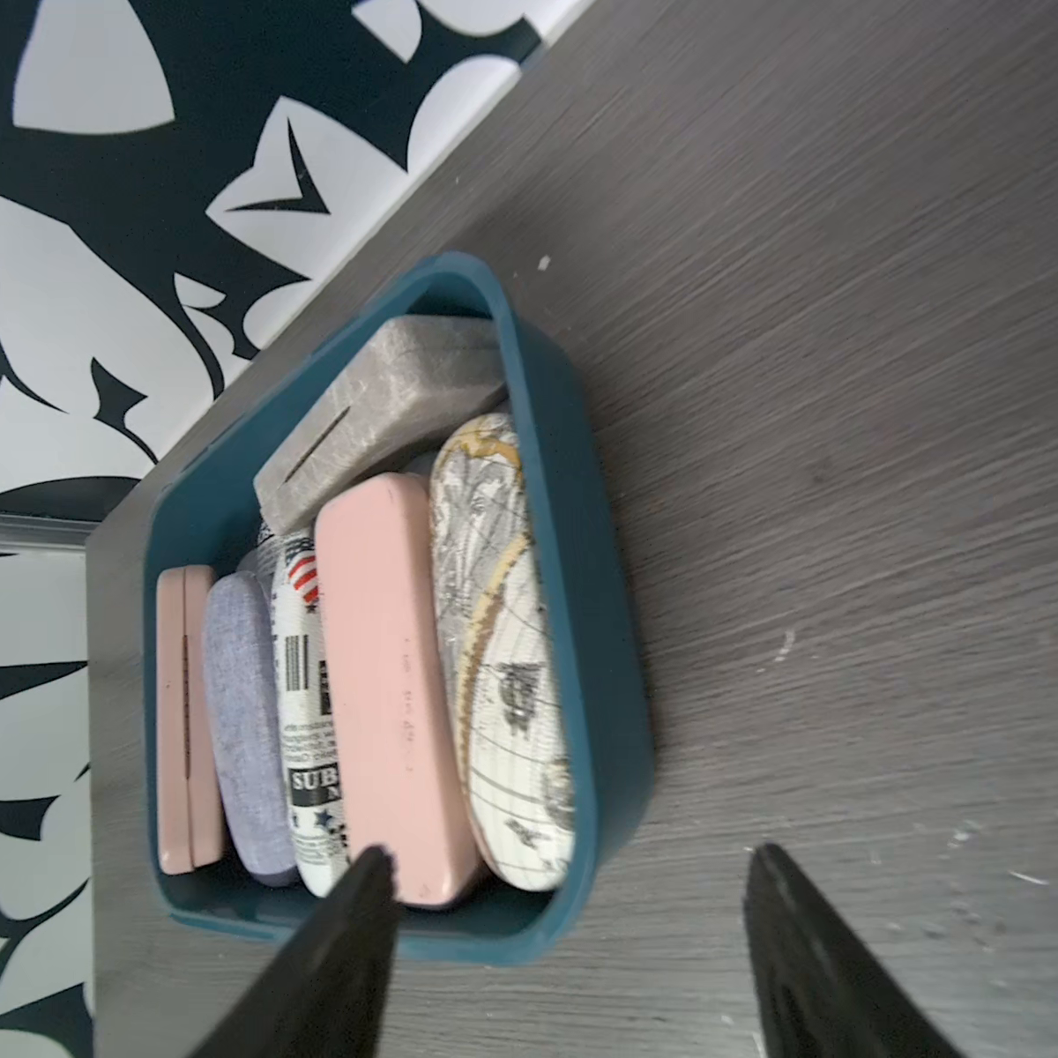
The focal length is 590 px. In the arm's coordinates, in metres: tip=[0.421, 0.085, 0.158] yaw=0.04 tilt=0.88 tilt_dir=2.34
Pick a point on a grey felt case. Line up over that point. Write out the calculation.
Grey felt case: pixel (238, 604)
Where the gripper would land: (843, 745)
Error right in the image ≈ -0.289 m
Error up in the image ≈ 0.049 m
Image right, in the arm's axes = (cos(yaw), sin(yaw)) = (cos(0.04), sin(0.04)) = (0.999, 0.040)
Image up, in the arm's axes = (-sin(yaw), cos(yaw)) = (-0.040, 0.999)
Move = error right * image right + error up * image up = -0.289 * (0.999, 0.040) + 0.049 * (-0.040, 0.999) = (-0.291, 0.037) m
New position = tip + move = (0.421, 0.085) + (-0.291, 0.037) = (0.130, 0.122) m
Length of the move = sqrt((-0.291)^2 + 0.037^2) = 0.293 m
Already lined up (within 0.02 m)? 0.293 >= 0.02, so no
